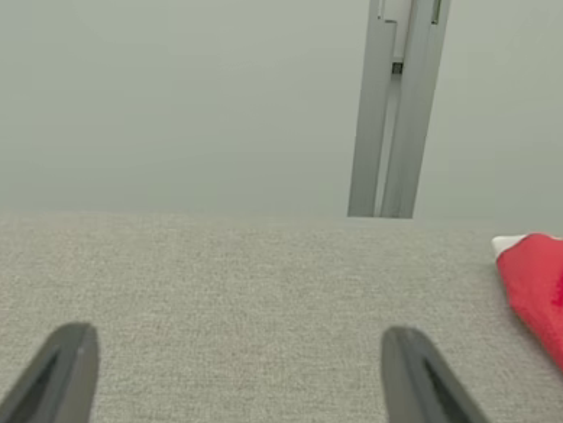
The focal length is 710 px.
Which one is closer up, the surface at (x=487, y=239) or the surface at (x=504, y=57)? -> The nearer one is the surface at (x=487, y=239).
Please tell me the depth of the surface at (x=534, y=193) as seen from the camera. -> About 87.6 cm from the camera.
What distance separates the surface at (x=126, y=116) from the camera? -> It's 81.4 cm away.
